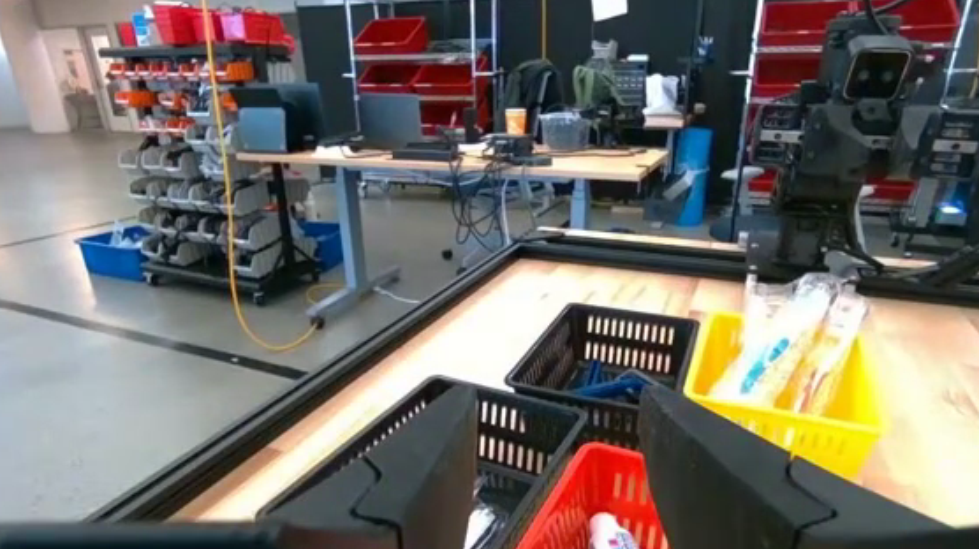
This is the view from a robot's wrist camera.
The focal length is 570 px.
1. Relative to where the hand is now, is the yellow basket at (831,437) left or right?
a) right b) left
a)
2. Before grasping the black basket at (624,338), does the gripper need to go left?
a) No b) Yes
a)
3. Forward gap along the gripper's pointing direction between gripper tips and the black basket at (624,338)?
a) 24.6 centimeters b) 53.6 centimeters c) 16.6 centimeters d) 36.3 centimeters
d)
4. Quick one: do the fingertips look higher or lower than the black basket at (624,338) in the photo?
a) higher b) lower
b)
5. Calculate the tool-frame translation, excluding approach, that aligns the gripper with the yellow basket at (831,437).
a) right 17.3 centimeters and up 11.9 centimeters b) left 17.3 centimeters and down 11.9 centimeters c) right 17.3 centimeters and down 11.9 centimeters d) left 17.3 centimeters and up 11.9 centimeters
c)
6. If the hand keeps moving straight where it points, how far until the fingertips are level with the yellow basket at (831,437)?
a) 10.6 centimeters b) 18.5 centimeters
b)
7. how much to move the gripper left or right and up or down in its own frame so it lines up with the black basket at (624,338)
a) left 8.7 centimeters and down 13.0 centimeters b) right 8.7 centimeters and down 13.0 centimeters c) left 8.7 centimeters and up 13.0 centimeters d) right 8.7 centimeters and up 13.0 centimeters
b)
